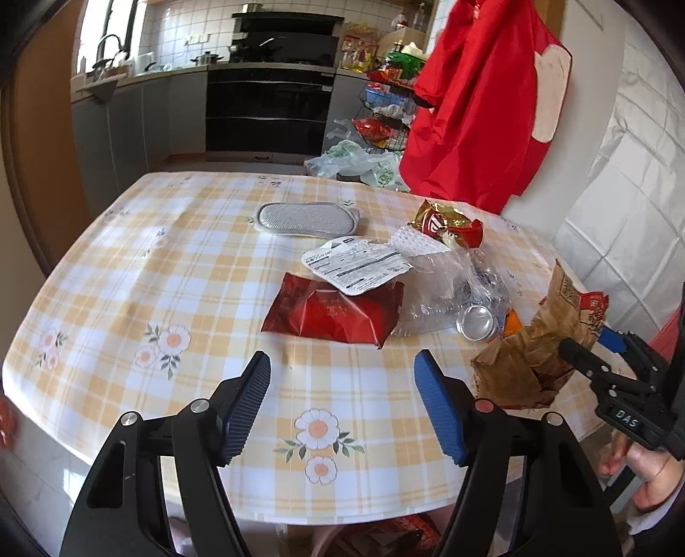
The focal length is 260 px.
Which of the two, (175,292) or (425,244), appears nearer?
(175,292)

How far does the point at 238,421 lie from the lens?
0.075 meters

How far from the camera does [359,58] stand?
1.335 meters

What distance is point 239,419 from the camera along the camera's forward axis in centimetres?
7.7

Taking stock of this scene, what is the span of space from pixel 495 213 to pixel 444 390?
70.6cm

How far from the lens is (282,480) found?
16.6cm

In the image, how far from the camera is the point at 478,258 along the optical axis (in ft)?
1.097

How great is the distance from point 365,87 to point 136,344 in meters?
1.480

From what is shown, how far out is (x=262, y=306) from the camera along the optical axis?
0.285 m

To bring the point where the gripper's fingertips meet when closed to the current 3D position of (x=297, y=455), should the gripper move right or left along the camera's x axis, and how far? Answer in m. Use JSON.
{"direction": "left", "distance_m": 0.036}

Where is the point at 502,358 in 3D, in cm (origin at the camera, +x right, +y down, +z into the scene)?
(11.3, 5.1, 15.4)

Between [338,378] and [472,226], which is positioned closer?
[338,378]

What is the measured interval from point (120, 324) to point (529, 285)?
670 mm

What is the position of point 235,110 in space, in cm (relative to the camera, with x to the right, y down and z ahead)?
(-74.2, -122.7, 145.7)

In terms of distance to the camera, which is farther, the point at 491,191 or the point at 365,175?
the point at 365,175

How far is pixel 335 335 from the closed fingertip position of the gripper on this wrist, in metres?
0.137

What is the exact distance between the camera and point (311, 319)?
0.848 ft

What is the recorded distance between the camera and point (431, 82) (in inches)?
20.06

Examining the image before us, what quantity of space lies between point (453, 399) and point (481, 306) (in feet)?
0.867

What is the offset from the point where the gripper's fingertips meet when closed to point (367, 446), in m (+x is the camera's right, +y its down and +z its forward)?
(0.024, 0.107, 0.069)

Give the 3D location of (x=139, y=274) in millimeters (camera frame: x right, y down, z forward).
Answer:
(-269, -14, 277)

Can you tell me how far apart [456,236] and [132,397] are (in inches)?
17.57

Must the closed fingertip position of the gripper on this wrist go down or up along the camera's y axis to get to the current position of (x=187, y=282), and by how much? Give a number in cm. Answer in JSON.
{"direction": "up", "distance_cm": 3.7}

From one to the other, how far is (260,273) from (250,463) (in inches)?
8.73

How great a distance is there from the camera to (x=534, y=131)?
41.4cm

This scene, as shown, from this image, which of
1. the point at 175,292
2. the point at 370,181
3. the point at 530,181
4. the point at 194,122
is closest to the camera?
the point at 175,292

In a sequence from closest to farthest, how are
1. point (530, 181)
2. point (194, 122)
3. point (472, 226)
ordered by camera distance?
point (472, 226)
point (530, 181)
point (194, 122)
